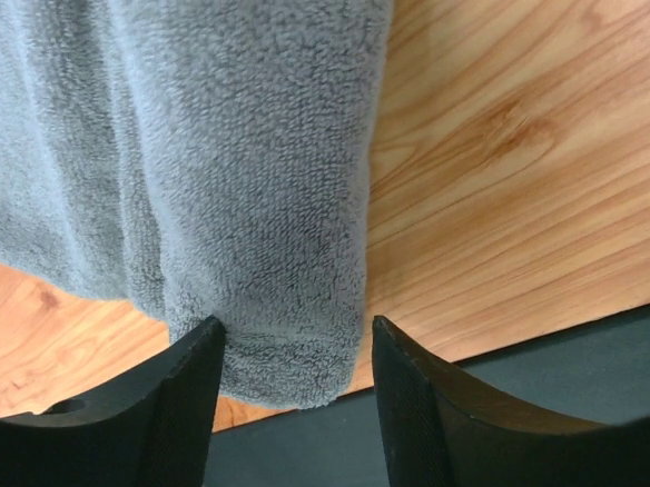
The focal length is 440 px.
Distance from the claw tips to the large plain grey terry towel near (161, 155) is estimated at 7 centimeters.
